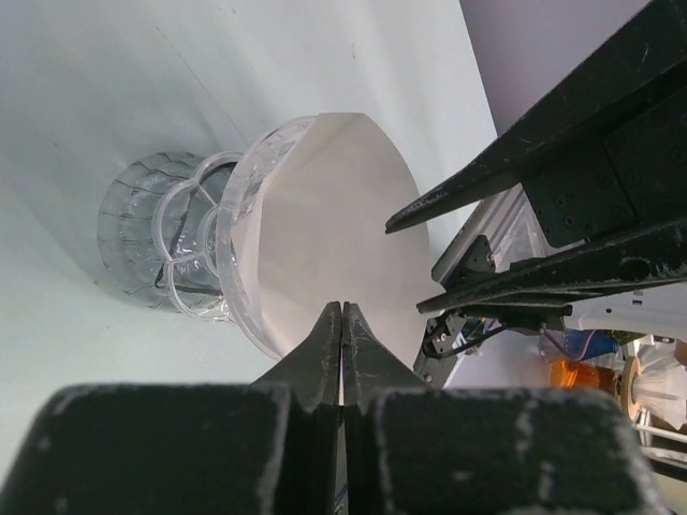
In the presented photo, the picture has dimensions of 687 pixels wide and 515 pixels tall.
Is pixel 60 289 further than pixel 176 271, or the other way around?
pixel 60 289

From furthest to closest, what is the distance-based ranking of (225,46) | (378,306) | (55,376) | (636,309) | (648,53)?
(636,309), (225,46), (55,376), (378,306), (648,53)

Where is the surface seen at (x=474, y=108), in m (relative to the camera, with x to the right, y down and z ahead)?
(0.191, -0.227, 0.624)

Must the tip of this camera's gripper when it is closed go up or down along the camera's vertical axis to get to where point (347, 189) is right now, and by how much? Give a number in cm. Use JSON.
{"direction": "up", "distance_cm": 5.0}

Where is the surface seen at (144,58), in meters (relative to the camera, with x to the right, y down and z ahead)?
(-0.139, -0.139, 0.285)

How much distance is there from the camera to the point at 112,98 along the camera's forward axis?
27.2cm

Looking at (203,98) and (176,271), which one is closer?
(176,271)

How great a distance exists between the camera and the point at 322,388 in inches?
2.98

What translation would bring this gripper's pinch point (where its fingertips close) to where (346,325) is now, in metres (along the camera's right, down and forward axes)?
(0.002, 0.001, -0.029)

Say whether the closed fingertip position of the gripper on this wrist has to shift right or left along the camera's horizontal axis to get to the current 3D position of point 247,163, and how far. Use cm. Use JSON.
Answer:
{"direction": "left", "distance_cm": 3.5}

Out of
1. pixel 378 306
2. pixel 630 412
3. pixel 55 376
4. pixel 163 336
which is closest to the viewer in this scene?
pixel 378 306

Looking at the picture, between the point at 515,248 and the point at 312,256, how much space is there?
0.624 metres

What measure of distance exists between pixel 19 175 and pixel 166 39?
0.137 metres

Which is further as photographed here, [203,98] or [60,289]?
[203,98]

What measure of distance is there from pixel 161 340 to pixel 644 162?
29.8cm

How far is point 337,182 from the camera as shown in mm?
188

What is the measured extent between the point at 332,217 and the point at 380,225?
27 millimetres

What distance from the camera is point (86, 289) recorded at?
10.38 inches

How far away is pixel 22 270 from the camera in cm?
24.0

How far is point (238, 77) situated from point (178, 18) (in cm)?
5.7

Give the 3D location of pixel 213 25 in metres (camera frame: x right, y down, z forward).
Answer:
(-0.103, -0.182, 0.320)

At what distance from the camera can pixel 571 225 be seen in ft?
0.622

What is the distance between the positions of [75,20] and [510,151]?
0.887 ft

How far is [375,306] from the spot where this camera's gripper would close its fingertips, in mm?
53

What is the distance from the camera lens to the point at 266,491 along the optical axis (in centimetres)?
3.2

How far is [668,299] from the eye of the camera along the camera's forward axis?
414 mm

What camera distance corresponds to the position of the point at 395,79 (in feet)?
1.590
